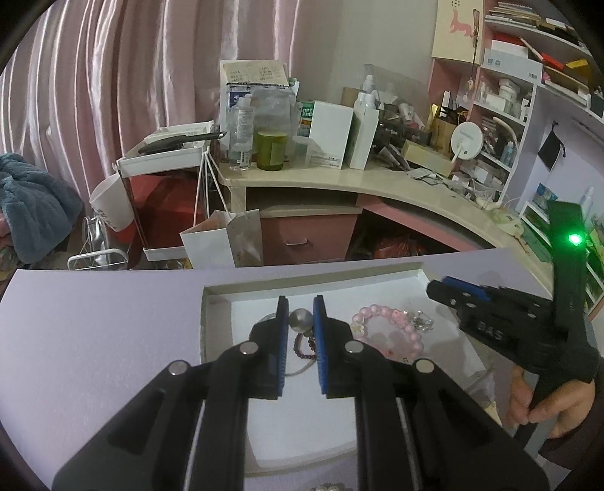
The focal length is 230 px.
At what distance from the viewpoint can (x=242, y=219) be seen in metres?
0.525

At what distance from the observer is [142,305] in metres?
0.219

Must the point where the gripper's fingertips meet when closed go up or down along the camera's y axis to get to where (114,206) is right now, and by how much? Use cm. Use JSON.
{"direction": "up", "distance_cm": 11.9}

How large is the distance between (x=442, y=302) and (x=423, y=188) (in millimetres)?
608

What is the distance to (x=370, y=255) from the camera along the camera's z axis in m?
0.976

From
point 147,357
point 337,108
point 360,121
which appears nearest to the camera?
point 147,357

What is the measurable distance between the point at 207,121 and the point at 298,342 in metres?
0.795

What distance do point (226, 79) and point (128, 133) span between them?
421 millimetres

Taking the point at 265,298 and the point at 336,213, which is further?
the point at 336,213

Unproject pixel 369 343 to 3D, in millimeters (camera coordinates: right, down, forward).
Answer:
(72, 103, 222)

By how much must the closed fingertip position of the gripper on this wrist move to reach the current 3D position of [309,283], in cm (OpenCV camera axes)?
(1.0, 0.7, 13.2)

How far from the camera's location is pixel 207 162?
1.410 ft

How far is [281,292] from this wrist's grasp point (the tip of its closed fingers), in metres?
0.129

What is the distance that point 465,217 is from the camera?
1.817 ft

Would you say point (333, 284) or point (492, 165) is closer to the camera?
point (333, 284)

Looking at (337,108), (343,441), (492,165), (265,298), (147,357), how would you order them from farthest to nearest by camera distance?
(492,165), (337,108), (265,298), (147,357), (343,441)

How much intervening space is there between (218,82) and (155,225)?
54.6cm

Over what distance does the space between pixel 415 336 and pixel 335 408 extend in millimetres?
121

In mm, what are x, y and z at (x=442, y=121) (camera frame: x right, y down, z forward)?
(619, -551, 768)

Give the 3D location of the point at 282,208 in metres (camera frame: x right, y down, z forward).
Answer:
(-0.049, -0.101, 0.606)

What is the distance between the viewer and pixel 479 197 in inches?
26.12

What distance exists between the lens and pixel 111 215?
0.363 meters

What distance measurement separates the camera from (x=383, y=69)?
0.715 meters

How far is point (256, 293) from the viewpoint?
249 millimetres

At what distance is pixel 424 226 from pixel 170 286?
63.5 cm

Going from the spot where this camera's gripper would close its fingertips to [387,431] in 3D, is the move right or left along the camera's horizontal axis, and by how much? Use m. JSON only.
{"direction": "right", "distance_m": 0.021}

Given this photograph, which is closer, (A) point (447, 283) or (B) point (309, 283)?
(A) point (447, 283)
